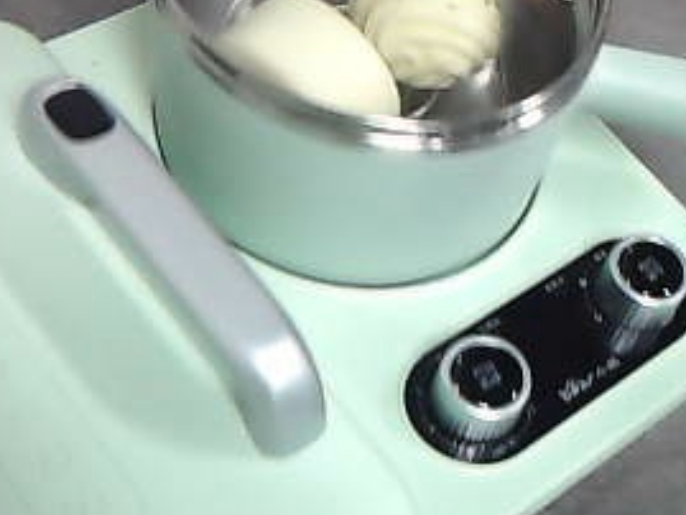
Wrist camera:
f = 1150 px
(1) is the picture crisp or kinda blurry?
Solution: a bit blurry, low-res
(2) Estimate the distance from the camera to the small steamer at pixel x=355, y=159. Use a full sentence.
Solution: The small steamer at pixel x=355, y=159 lies at roughly 363 millimetres from the camera.
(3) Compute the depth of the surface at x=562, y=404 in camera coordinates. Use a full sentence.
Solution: The surface at x=562, y=404 has a depth from the camera of 410 millimetres.
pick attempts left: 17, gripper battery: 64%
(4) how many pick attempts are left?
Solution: there are 17 pick attempts left.
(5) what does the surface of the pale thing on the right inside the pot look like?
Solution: it has swirly ridges or folds on it.
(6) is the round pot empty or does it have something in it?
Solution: it has a couple of pale, cream-coloured items in it.
